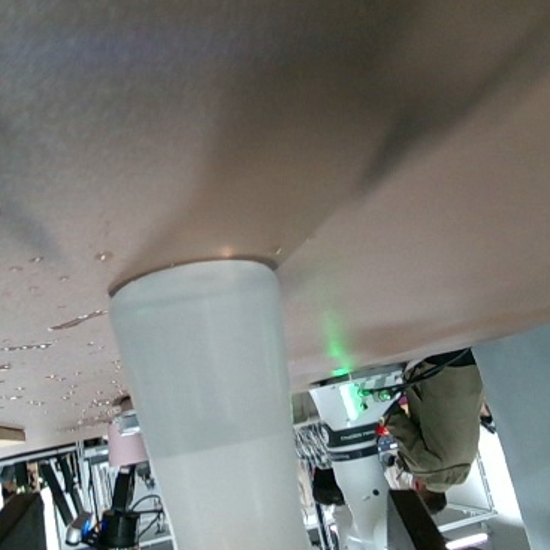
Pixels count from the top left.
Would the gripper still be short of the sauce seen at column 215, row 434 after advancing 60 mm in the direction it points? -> No.
